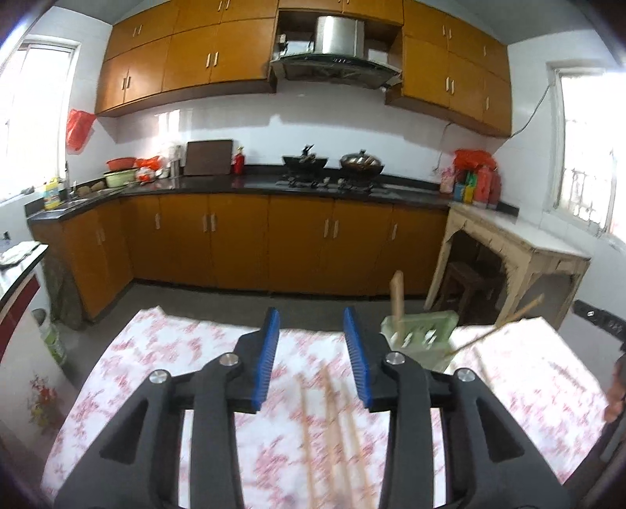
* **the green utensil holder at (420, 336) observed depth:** 32.6 cm
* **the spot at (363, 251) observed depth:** 152.8 cm
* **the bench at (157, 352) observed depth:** 36.6 cm
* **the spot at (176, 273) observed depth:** 154.7 cm
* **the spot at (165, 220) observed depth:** 138.0 cm
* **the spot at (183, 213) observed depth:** 136.8 cm
